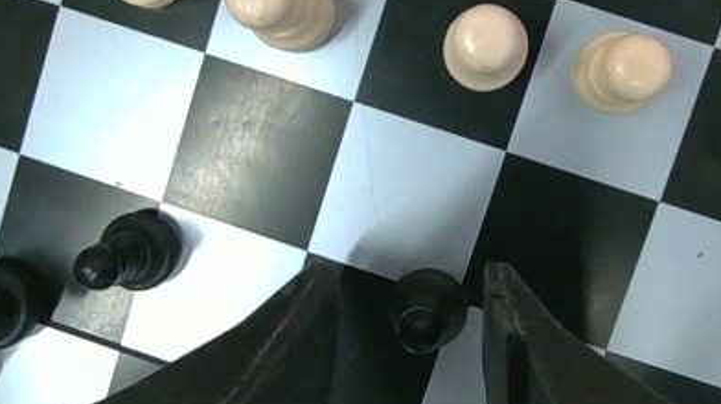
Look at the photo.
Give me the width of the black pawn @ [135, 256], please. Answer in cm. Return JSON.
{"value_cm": 1.5}

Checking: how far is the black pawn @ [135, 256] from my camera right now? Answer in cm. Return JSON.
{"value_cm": 15.2}

